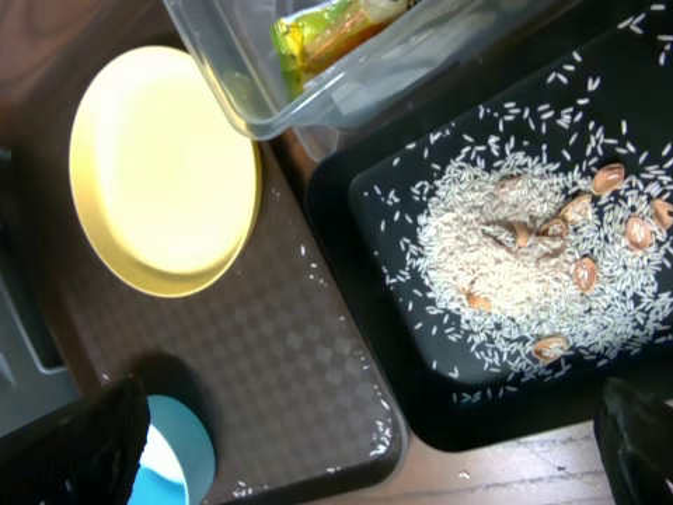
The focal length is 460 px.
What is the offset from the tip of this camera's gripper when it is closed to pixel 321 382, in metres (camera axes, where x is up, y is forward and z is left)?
(-0.061, 0.241, 0.016)

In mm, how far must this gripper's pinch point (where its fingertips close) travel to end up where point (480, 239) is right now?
194

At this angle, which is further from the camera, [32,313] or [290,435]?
[32,313]

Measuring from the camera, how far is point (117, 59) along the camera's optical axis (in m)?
0.35

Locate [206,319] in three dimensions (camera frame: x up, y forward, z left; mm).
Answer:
(-54, 374, 103)

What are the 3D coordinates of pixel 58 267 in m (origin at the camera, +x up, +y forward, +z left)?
(-0.014, 0.443, 0.261)

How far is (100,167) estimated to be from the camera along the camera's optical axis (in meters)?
0.39

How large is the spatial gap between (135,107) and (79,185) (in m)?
0.08

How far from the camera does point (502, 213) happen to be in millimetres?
259

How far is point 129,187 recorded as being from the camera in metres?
0.39

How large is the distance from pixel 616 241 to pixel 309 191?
181mm

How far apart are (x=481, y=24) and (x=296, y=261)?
189mm

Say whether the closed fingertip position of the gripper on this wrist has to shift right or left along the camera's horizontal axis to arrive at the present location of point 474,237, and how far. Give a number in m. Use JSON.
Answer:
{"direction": "right", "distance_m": 0.077}

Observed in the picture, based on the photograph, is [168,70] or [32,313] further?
[32,313]

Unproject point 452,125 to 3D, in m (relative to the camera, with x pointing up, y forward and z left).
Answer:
(0.075, 0.266, -0.069)

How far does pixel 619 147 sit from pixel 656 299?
0.08 meters

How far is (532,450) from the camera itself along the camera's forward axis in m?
0.28

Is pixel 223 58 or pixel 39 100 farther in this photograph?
pixel 39 100

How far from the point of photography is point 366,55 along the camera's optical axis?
207mm

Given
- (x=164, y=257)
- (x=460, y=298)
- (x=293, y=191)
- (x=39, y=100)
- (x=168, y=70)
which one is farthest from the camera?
(x=39, y=100)

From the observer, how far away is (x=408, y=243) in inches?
11.39

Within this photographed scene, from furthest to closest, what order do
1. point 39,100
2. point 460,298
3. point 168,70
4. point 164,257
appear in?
point 39,100 > point 164,257 > point 168,70 > point 460,298

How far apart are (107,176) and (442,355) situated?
1.008 feet

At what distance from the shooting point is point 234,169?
33.7 cm

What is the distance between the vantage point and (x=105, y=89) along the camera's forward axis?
36.7 centimetres

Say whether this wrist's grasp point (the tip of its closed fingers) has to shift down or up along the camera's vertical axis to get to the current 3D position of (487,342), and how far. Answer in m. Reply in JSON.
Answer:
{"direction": "down", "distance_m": 0.022}

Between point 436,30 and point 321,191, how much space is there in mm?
119
